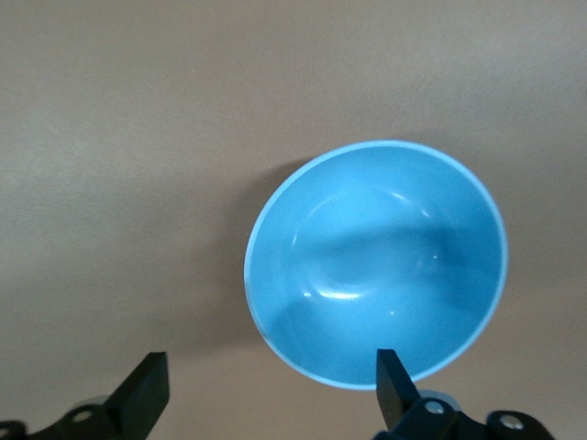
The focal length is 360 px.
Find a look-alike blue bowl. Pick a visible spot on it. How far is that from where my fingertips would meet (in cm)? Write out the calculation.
Where the fingertips would meet: at (274, 358), depth ≈ 16.4 cm
Look-alike blue bowl: at (378, 247), depth ≈ 22.6 cm
Ahead = object depth - fingertip depth = 22.6 - 16.4 = 6.2 cm
Right of the fingertips ≈ 6.2 cm
Down from the fingertips ≈ -4.7 cm
Straight-line distance = sqrt(ahead^2 + right^2 + down^2) = sqrt(6.2^2 + 6.2^2 + (-4.7)^2) = 9.9 cm
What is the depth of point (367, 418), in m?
0.265
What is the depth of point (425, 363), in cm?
20.0
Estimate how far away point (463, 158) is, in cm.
22.4
